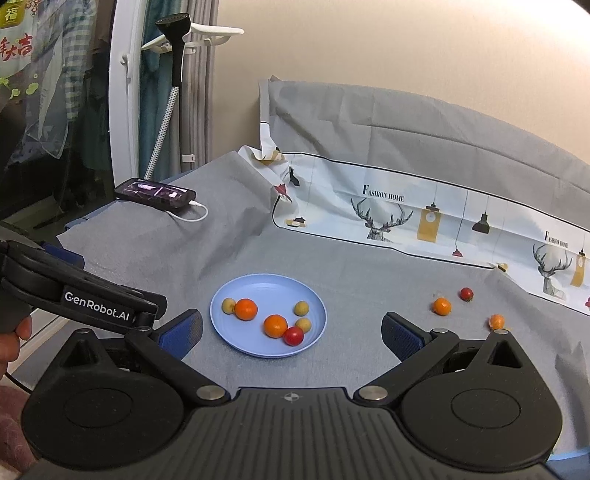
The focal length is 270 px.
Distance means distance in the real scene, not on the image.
The distance separating the point at [65, 213] and the point at [255, 324] is roughly 81.9 inches.
The depth of the point at [415, 70] is 28.7 inches.
The z-distance from the camera to the point at [255, 324] is 17.7 inches.
